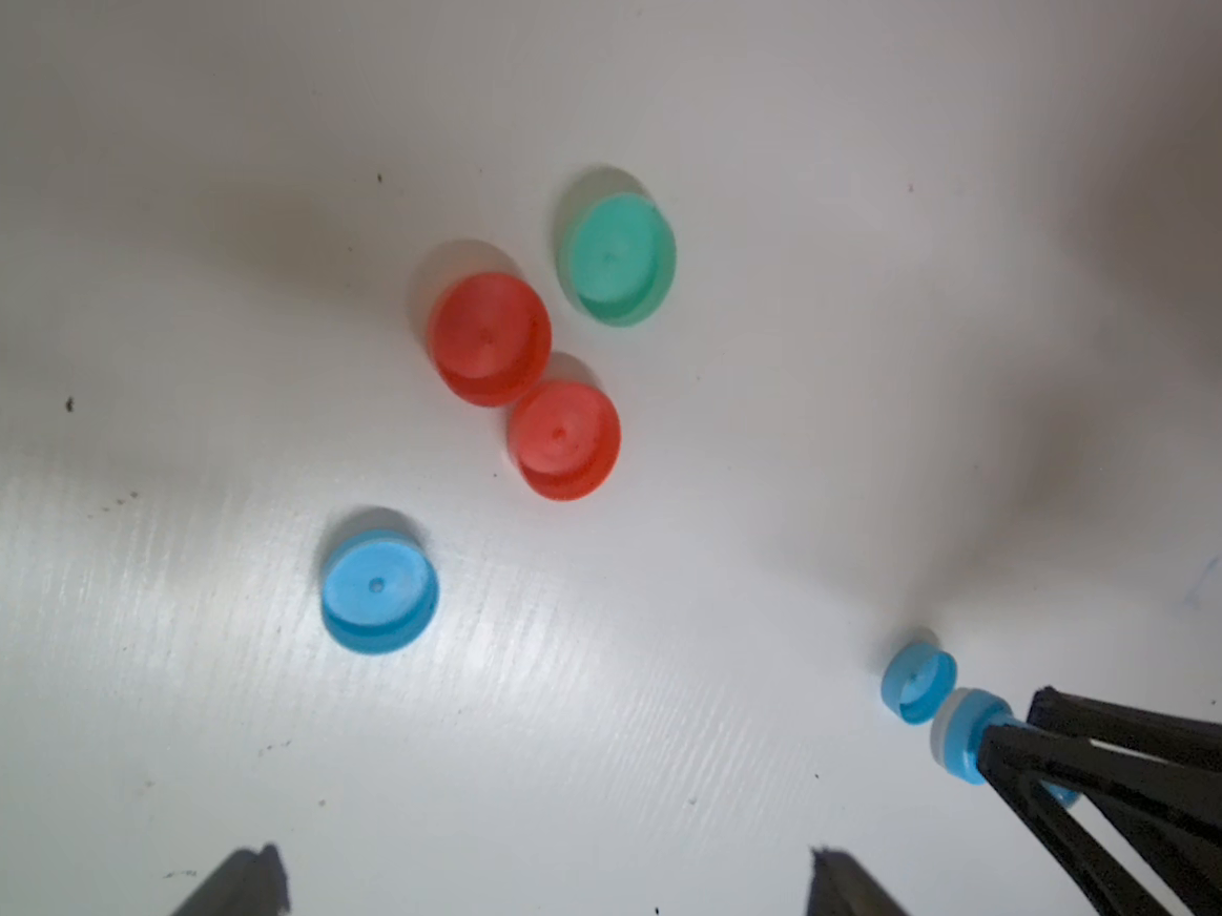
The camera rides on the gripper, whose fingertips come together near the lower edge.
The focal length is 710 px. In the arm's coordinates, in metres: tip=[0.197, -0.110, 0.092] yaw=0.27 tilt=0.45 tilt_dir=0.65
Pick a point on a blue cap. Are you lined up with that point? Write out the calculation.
Blue cap: pixel (378, 591)
Where the gripper would land: (404, 626)
Offset right in the image ≈ -0.005 m
Offset up in the image ≈ 0.008 m
Image right, in the arm's axes = (cos(yaw), sin(yaw)) = (cos(0.27), sin(0.27)) = (0.964, 0.267)
Image up, in the arm's axes = (-sin(yaw), cos(yaw)) = (-0.267, 0.964)
Move = offset right × image right + offset up × image up = -0.005 × (0.964, 0.267) + 0.008 × (-0.267, 0.964) = (-0.007, 0.006) m
Target = tip + move = (0.197, -0.110) + (-0.007, 0.006) = (0.190, -0.104) m
Distance to move = √((-0.007)² + 0.006²) = 0.009 m
Lined up (within 0.02 m)? 0.009 < 0.02, so yes
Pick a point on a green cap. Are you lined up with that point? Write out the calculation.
Green cap: pixel (618, 259)
Where the gripper would land: (404, 626)
Offset right in the image ≈ 0.053 m
Offset up in the image ≈ 0.075 m
Image right, in the arm's axes = (cos(yaw), sin(yaw)) = (cos(0.27), sin(0.27)) = (0.964, 0.267)
Image up, in the arm's axes = (-sin(yaw), cos(yaw)) = (-0.267, 0.964)
Move = offset right × image right + offset up × image up = 0.053 × (0.964, 0.267) + 0.075 × (-0.267, 0.964) = (0.031, 0.086) m
Target = tip + move = (0.197, -0.110) + (0.031, 0.086) = (0.228, -0.024) m
Distance to move = √(0.031² + 0.086²) = 0.091 m
Lined up (within 0.02 m)? 0.091 ≥ 0.02, so no
